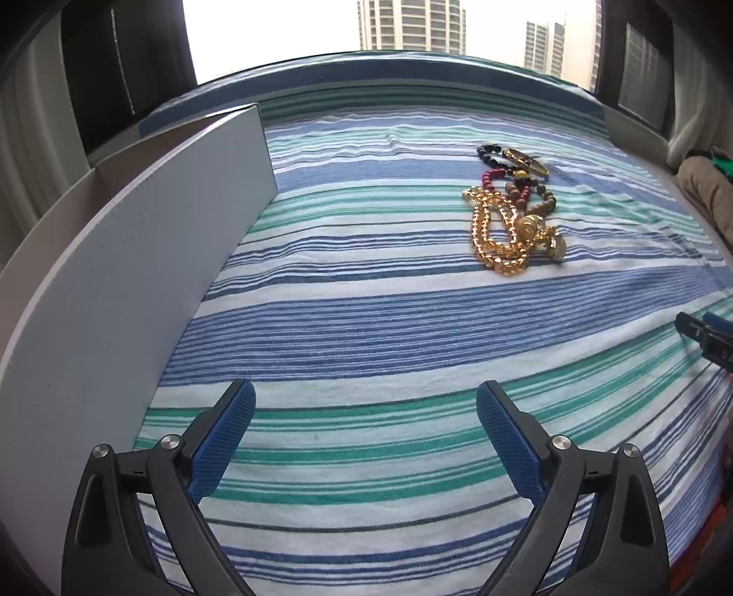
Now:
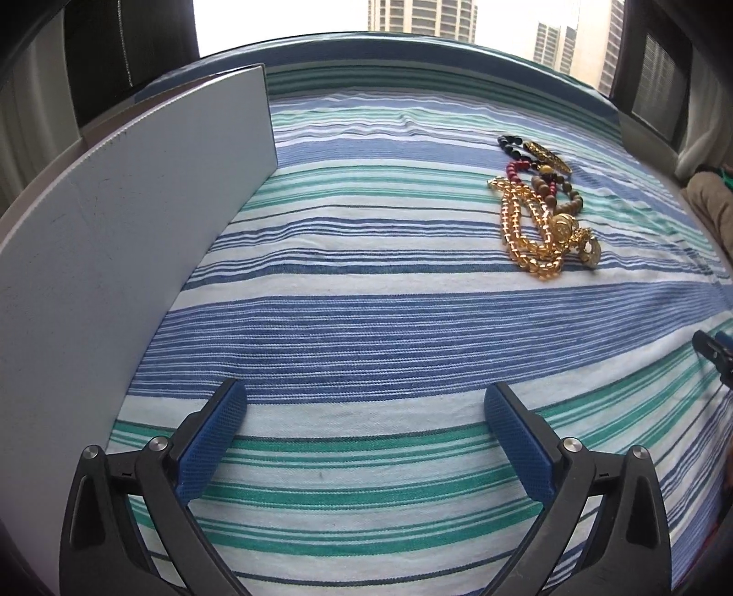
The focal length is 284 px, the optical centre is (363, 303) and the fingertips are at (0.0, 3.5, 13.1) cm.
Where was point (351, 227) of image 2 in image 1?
[340, 243]
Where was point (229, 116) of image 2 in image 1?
[231, 154]
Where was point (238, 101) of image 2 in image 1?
[238, 142]
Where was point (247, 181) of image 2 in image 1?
[250, 207]
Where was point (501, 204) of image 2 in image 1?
[473, 212]
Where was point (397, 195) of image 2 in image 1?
[380, 212]
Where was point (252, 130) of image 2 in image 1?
[252, 164]
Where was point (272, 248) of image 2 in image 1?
[275, 264]
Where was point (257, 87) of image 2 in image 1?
[254, 126]
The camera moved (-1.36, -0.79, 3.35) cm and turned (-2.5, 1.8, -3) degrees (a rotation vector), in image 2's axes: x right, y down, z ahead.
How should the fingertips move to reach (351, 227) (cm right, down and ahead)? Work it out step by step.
In image 1: (340, 243)
Lens distortion: small
Corrected for the turn = (340, 243) rotated by (2.5, -1.8, 3) degrees = (334, 228)
Parallax in x = 334 - 351 = -17 px
Pixels from centre = 334 - 363 = -29 px
Depth = (focal length · move right - pixels from centre · move ahead) / parallax = (284 · (-1.36) - (-29) · 3.35) / (-17) = (-386.24 - (-97.15)) / (-17) = -289.09 / (-17) = 17.0 cm
Right of the camera ≈ -0.8 cm
Down from the camera ≈ -4.7 cm
Offset = (right, down, depth) - fingertips = (-0.8, -4.7, 17.0) - (0.0, 3.5, 13.1) = (-0.8, -8.2, 3.9) cm
Is that point where the fingertips would close? no
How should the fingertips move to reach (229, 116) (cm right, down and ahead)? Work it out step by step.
In image 1: (231, 154)
Lens distortion: too large to triangulate
Depth by eye ≈ 14.1 cm
Right of the camera ≈ -8.9 cm
Down from the camera ≈ -12.4 cm
Offset = (right, down, depth) - fingertips = (-8.9, -12.4, 14.1) - (0.0, 3.5, 13.1) = (-8.9, -15.9, 1.0) cm
Is that point where the fingertips would close? no
